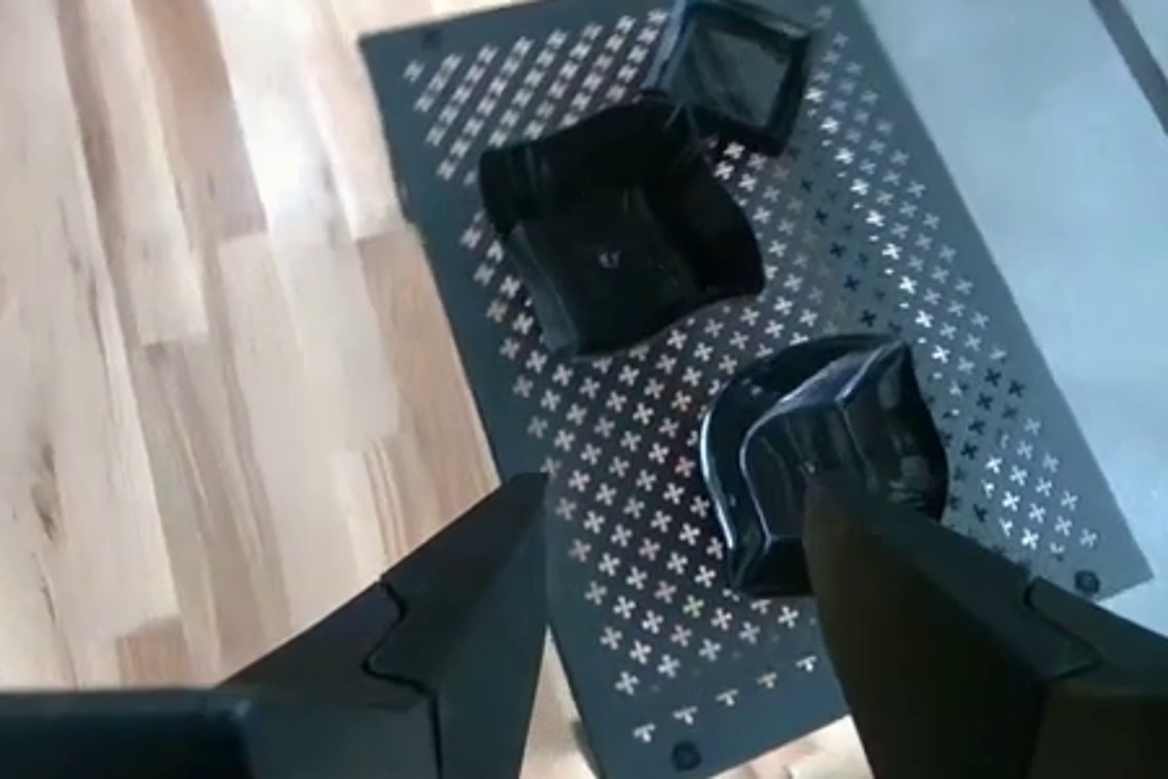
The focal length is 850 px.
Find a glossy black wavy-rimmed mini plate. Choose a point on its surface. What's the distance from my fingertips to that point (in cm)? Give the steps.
Where the fingertips would meet: at (694, 501), depth ≈ 10.9 cm
Glossy black wavy-rimmed mini plate: at (621, 224), depth ≈ 34.1 cm
Ahead = object depth − fingertip depth = 34.1 − 10.9 = 23.2 cm
Right of the fingertips ≈ -0.7 cm
Down from the fingertips ≈ -7.2 cm
Total distance = √(ahead² + right² + down²) = √(23.2² + (-0.7)² + (-7.2)²) = 24.3 cm
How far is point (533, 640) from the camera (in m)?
0.092
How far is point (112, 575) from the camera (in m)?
0.417
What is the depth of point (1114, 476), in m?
1.435
